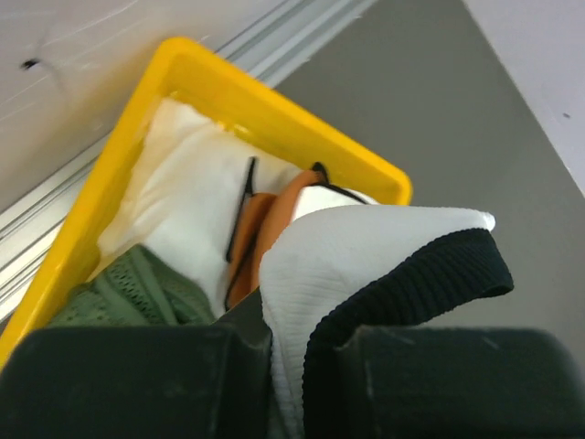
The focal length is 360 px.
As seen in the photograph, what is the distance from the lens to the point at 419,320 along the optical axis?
7.7 cm

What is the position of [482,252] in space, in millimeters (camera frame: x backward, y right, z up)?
(-92, 48, -8)

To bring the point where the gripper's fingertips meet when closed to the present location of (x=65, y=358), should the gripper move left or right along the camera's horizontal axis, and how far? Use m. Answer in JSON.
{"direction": "left", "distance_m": 0.023}

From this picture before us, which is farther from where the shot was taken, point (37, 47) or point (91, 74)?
point (91, 74)

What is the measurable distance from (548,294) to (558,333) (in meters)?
0.059

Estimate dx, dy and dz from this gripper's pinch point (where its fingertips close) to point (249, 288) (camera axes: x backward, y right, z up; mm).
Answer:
(-108, -35, -30)

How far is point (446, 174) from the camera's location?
1.454 feet

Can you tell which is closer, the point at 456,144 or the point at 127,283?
the point at 127,283

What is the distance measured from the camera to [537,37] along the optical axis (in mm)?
461

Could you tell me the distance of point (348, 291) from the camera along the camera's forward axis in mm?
87

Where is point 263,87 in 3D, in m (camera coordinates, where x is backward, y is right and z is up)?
(-0.285, -0.027, 0.106)

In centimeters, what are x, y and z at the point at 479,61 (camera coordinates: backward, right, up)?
(-48.5, 25.0, 21.7)

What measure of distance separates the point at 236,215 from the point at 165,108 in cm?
10.6

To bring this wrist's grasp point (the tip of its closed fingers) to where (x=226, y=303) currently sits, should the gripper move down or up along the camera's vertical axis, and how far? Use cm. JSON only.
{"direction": "down", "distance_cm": 4.2}

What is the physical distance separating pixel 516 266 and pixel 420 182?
0.201m

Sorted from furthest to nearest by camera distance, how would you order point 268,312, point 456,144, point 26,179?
point 456,144, point 26,179, point 268,312

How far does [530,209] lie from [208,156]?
1.529 ft

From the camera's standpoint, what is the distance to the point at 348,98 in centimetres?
39.0

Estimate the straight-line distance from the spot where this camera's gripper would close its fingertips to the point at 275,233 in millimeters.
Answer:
112

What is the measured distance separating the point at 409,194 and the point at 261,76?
0.188 metres

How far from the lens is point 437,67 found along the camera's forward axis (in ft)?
1.476

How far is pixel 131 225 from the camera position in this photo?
0.258 meters

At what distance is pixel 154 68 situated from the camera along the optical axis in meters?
0.250

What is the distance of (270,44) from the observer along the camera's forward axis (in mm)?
379

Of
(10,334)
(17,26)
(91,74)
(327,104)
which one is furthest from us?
(327,104)

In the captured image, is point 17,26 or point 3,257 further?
point 3,257

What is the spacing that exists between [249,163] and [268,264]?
19.9 cm
